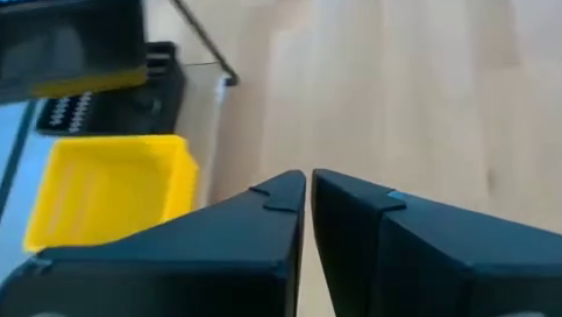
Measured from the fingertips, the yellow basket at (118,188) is 354 mm away.
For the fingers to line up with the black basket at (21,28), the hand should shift 208 mm to the left.
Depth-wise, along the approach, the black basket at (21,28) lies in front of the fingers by 205 mm.
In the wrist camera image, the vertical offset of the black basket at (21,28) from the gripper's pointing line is 26 mm up.
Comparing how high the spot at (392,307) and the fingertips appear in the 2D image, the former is lower.
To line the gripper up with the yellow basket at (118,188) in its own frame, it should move 179 mm to the left and 150 mm down.
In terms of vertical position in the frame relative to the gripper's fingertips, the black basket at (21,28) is further up.
